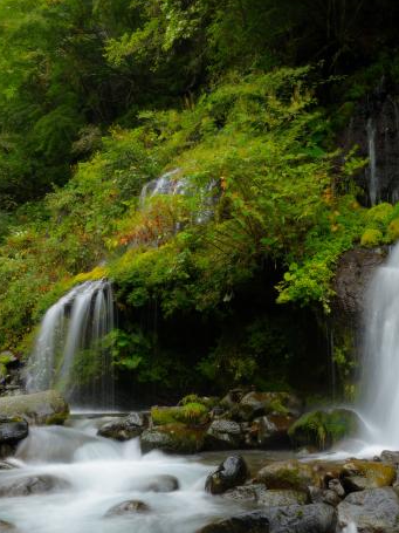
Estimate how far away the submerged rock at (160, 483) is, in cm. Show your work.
Edges: (144, 486), (179, 486)
Actual size ~ 36.5 cm
Apparent size = 179 - 144 = 35 px
Focal length ~ 600 px
Distance from the camera = focal length * actual size / apparent size = 600 * 36.5 / 35 = 625.7 cm
